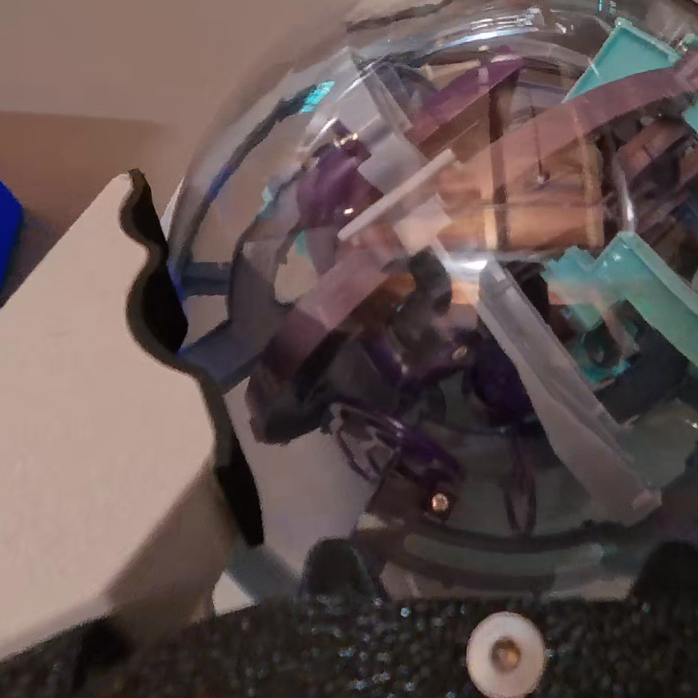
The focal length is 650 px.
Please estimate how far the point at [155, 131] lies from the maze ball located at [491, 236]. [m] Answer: Close to 0.202 metres.
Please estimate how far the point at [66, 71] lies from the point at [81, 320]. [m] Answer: Close to 0.219 metres.
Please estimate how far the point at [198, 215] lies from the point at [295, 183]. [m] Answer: Close to 0.021 metres.
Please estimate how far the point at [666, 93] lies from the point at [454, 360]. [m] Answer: Close to 0.061 metres.
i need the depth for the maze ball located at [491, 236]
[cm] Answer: Roughly 10.2 centimetres from the viewpoint.
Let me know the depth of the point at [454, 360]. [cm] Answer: 10.7 centimetres or so.
